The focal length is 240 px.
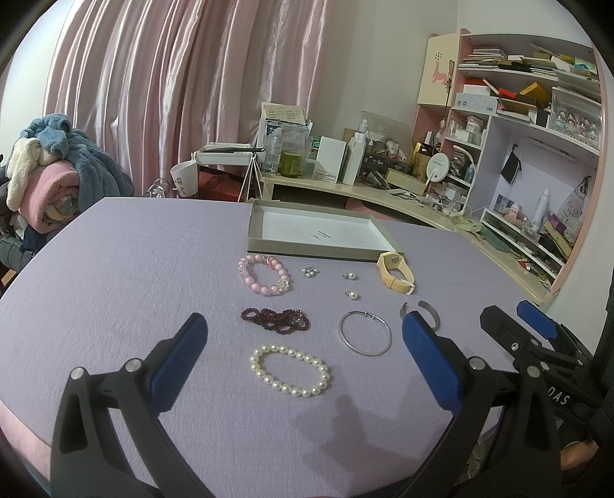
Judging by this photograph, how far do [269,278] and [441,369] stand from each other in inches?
11.18

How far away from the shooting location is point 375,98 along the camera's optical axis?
1.10 metres

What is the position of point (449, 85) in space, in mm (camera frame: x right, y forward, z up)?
(791, 877, 913)

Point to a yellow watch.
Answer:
[397,274]

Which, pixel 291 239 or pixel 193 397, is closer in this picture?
pixel 193 397

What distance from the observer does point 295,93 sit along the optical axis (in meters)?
1.01

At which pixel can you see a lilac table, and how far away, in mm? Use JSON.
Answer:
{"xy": [115, 268], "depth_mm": 271}

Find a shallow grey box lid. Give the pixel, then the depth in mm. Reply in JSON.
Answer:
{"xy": [322, 234], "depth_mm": 492}

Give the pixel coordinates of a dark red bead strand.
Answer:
(276,319)

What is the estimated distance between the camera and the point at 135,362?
0.200ft

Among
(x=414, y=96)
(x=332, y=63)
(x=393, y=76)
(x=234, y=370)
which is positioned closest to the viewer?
(x=234, y=370)

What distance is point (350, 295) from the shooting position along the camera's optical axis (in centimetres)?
32.6

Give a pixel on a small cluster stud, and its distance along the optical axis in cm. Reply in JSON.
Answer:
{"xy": [310, 272], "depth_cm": 36.1}

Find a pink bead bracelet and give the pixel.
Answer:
[265,275]

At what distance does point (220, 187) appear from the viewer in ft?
2.75

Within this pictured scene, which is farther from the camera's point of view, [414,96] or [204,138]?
[414,96]

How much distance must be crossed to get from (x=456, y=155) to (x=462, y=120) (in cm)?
21.4

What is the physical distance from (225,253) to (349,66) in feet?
4.05

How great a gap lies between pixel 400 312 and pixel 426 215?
0.71 meters

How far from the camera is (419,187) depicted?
1.10 m

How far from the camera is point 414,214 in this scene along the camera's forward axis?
869 mm

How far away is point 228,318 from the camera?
10.07 inches

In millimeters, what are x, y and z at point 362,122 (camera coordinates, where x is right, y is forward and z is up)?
(315, 1147, 710)
